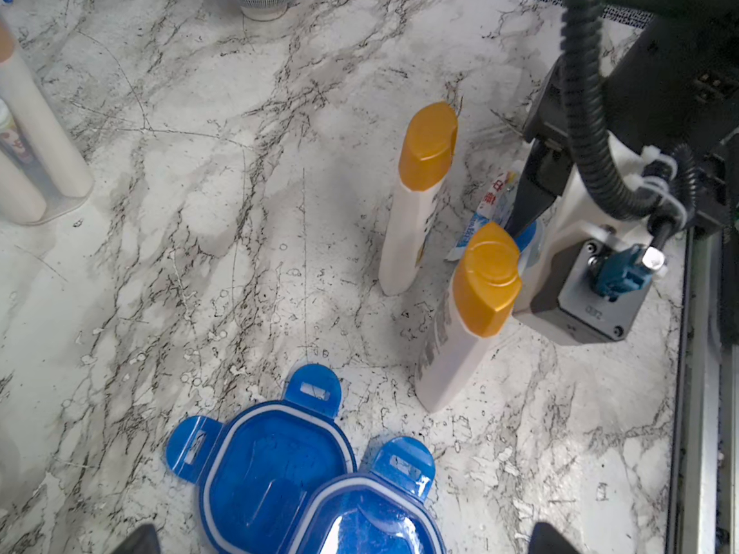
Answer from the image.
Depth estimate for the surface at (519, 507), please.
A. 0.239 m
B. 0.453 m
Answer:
A
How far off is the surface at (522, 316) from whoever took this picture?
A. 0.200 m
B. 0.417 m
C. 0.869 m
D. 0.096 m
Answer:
A
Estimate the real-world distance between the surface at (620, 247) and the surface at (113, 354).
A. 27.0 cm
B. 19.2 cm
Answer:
A
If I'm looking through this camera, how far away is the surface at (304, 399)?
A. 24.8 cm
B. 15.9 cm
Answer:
A
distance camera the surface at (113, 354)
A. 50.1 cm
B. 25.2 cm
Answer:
B
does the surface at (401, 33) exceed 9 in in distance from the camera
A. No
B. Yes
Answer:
B
